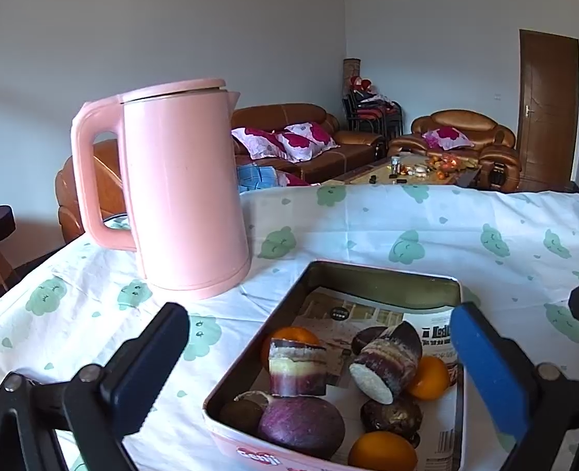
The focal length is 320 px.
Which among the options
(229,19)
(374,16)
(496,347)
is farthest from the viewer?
(374,16)

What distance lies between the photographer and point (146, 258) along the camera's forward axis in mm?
331

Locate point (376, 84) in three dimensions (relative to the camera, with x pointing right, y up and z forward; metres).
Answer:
(1.238, 2.190, 4.104)

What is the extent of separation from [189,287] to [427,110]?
4365mm

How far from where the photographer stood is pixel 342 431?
0.15m

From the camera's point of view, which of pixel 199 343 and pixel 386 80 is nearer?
pixel 199 343

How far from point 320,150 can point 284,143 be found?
1.407ft

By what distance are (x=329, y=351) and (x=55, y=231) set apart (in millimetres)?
2382

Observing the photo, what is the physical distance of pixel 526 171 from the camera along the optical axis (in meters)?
3.28

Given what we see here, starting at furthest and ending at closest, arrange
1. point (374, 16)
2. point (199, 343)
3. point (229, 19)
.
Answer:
point (374, 16)
point (229, 19)
point (199, 343)

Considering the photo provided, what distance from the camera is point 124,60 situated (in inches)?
76.39

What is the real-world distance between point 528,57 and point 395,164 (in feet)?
9.99

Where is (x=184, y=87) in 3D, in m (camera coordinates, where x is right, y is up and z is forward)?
(-0.101, 0.136, 0.262)

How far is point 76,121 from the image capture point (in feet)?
0.82

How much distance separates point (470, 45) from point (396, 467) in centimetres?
457.5

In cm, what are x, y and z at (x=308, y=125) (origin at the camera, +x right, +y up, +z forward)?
(18.0, 112.6, 311.2)

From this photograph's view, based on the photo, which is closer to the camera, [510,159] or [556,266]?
[556,266]

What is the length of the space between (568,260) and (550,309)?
0.515 feet

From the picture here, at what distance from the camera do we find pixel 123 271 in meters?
0.38

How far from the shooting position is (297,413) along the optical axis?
154mm

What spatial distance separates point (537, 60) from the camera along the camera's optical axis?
2.64 metres

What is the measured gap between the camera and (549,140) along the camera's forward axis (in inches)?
115.81
